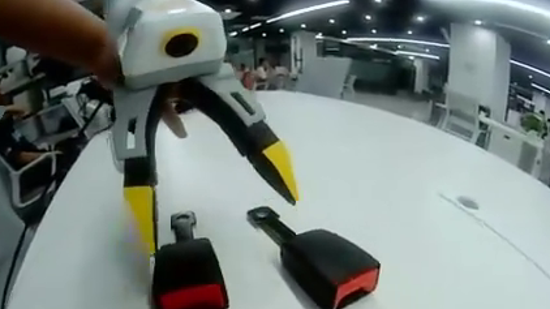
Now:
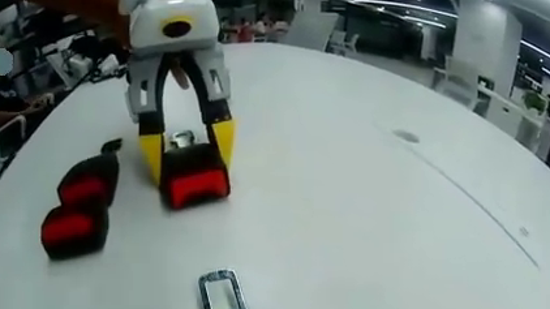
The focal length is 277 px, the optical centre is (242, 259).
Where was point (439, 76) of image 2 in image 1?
[440, 111]
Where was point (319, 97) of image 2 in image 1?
[370, 159]
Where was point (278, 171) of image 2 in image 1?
[389, 261]
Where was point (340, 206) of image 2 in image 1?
[453, 297]
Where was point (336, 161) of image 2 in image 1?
[428, 243]
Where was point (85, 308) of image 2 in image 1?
out of view
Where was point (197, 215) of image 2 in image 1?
out of view
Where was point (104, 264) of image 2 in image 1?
out of view
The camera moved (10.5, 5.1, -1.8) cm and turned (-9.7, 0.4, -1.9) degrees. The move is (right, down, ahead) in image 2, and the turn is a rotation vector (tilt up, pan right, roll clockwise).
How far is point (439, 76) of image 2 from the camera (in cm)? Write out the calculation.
Same point in image 1: (440, 111)
Lens distortion: too large to triangulate
Depth by eye ≈ 188.9 cm
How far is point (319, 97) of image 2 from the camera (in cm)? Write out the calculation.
Same point in image 1: (370, 159)
Lens distortion: too large to triangulate
Depth by eye ≈ 46.0 cm
